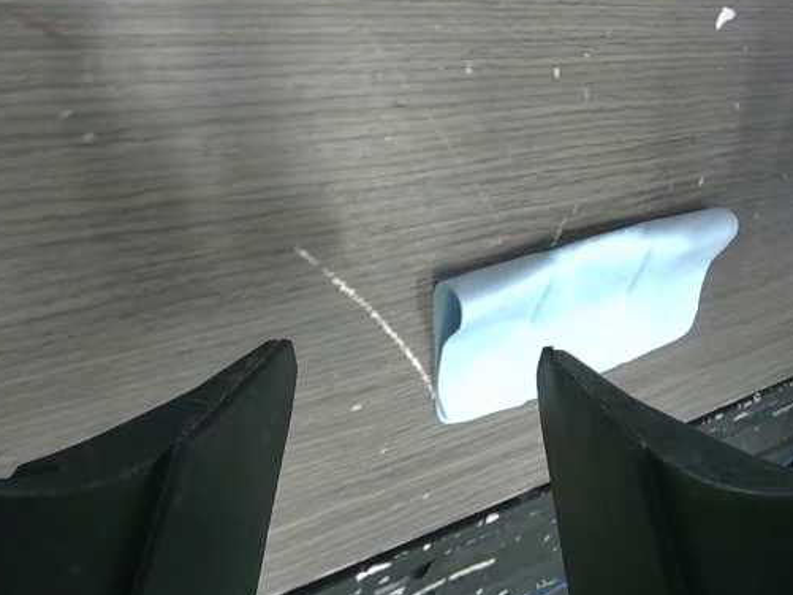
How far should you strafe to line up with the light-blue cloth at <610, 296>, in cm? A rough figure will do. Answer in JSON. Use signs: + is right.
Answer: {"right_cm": 8}
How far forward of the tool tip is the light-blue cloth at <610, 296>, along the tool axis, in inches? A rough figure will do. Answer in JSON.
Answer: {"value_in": 3}
